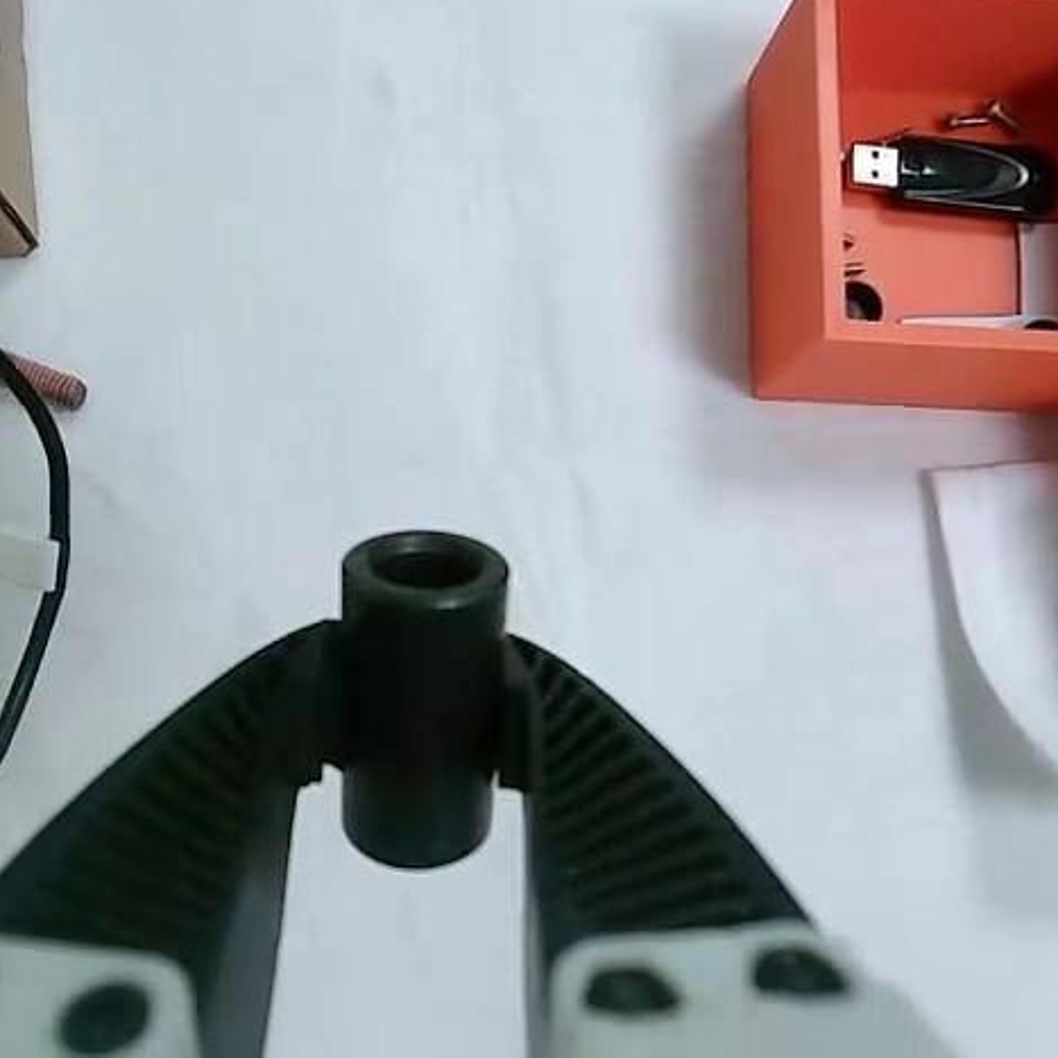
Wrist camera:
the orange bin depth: 27cm
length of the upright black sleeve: 5cm
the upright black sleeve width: 2cm
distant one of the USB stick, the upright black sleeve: the USB stick
